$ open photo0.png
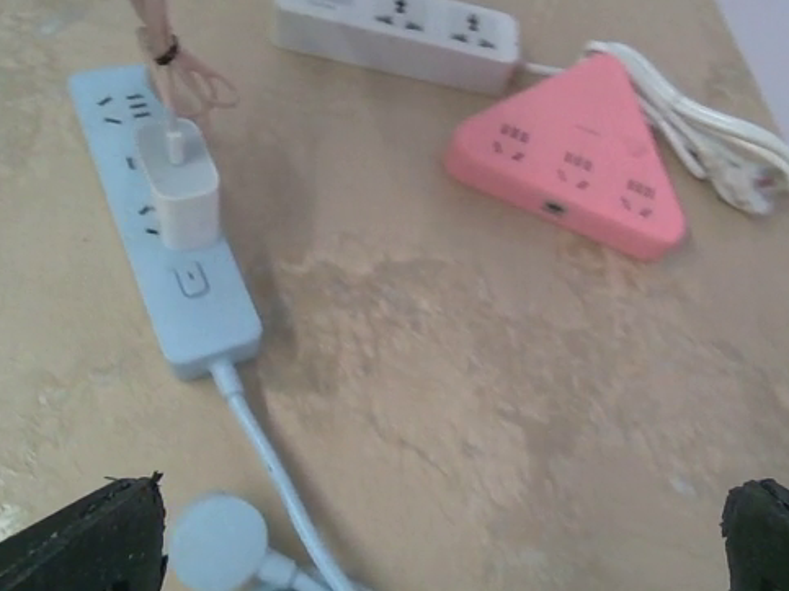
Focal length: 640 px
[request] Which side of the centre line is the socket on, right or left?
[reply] Right.
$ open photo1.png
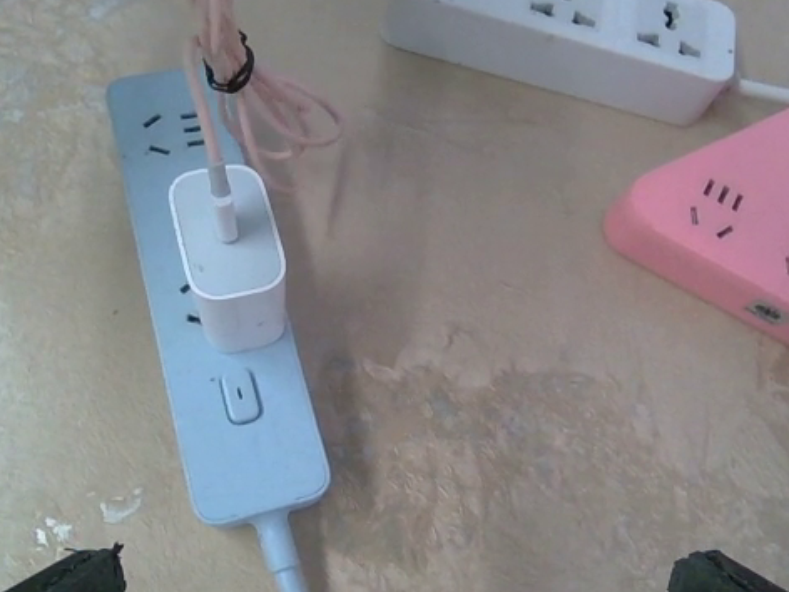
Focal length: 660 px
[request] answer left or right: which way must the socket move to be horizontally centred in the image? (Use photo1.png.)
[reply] Left.
